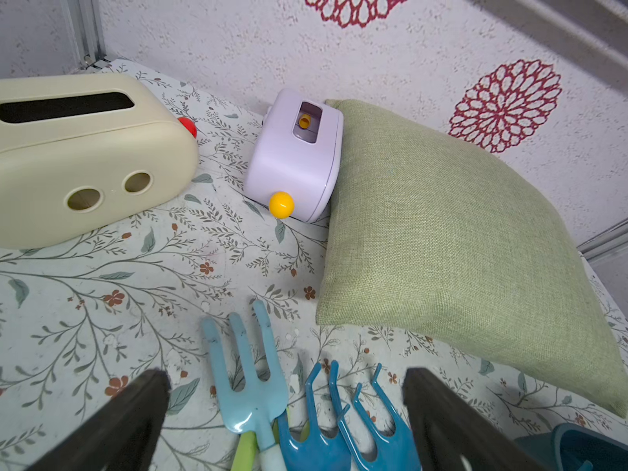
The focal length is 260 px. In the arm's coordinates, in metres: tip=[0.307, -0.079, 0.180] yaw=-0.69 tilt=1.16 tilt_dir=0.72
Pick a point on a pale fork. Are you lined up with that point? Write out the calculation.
Pale fork: at (247, 391)
Going straight down, the gripper lands at: (226, 422)
Gap right in the image ≈ 0.014 m
Gap up in the image ≈ 0.021 m
Image right, in the arm's axes = (cos(yaw), sin(yaw)) = (cos(-0.69), sin(-0.69)) = (0.771, -0.637)
Image up, in the arm's axes = (-sin(yaw), cos(yaw)) = (0.637, 0.771)
Move = gap right · image right + gap up · image up = 0.014 · (0.771, -0.637) + 0.021 · (0.637, 0.771) = (0.024, 0.007) m
Target = tip + move = (0.307, -0.079) + (0.024, 0.007) = (0.331, -0.072) m
Distance to move = √(0.024² + 0.007²) = 0.025 m
Lined up (within 0.02 m)? 0.025 ≥ 0.02, so no
